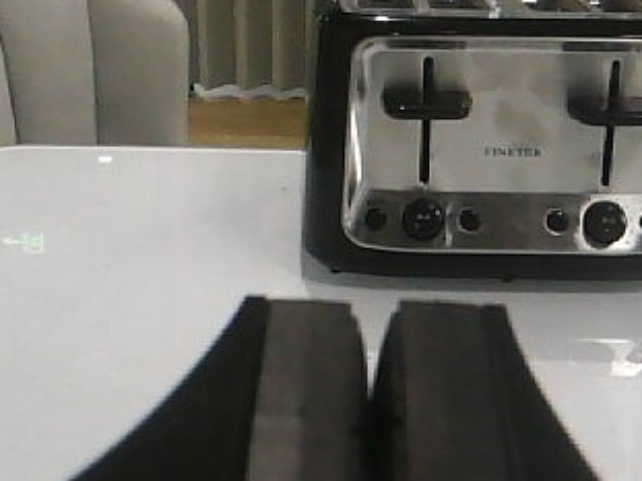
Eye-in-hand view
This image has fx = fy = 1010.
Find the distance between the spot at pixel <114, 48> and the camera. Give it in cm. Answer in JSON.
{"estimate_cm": 162.5}
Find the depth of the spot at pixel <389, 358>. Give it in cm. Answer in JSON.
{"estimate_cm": 10.5}
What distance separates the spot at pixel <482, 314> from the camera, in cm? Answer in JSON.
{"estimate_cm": 11.4}
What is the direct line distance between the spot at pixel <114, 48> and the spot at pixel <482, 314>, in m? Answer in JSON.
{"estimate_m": 1.583}
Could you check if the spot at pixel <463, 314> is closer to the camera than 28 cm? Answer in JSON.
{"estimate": true}
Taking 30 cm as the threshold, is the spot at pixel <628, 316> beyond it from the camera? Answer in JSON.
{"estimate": true}
